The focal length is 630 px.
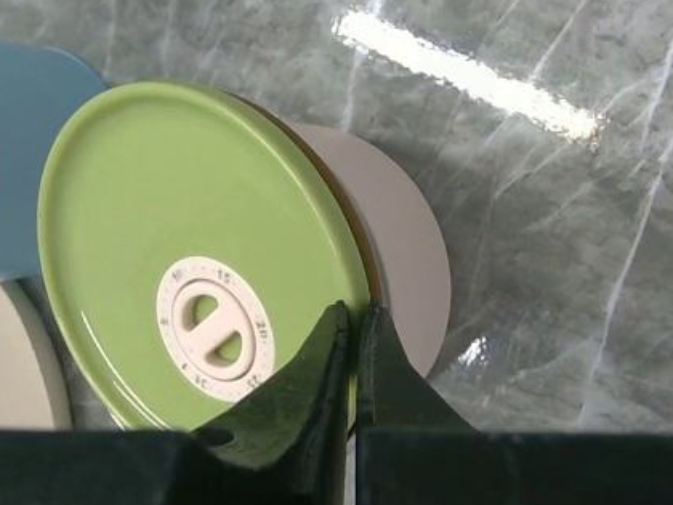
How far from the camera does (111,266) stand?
0.623ft

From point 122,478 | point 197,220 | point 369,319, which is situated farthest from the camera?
point 197,220

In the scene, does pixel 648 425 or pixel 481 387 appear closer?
pixel 648 425

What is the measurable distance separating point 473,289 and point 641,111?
78 mm

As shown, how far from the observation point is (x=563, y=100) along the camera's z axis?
193mm

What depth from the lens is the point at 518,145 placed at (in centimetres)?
20.2

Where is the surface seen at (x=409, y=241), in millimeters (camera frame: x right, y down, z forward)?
(22, -3, 189)

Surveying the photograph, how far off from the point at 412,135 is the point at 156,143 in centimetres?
9.2

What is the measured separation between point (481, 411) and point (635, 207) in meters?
0.09

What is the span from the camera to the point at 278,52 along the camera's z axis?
0.791ft

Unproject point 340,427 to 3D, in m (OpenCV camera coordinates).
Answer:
(0.001, 0.028, 0.102)

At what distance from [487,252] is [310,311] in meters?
0.08

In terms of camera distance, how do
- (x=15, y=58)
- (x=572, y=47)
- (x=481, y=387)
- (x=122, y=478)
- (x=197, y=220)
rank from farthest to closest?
(x=15, y=58) → (x=481, y=387) → (x=572, y=47) → (x=197, y=220) → (x=122, y=478)

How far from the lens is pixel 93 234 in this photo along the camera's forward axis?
0.19 m

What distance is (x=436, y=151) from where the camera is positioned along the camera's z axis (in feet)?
0.71

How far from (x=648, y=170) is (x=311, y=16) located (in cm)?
13.0

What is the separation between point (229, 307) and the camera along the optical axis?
170 millimetres

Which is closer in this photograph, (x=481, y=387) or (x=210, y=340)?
(x=210, y=340)

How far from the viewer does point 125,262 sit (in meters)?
0.19

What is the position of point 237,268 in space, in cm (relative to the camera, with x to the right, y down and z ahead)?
(-2.5, 0.4, 16.4)

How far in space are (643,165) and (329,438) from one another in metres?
0.14

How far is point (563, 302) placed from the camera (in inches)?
7.92

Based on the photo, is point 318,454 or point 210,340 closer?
point 318,454
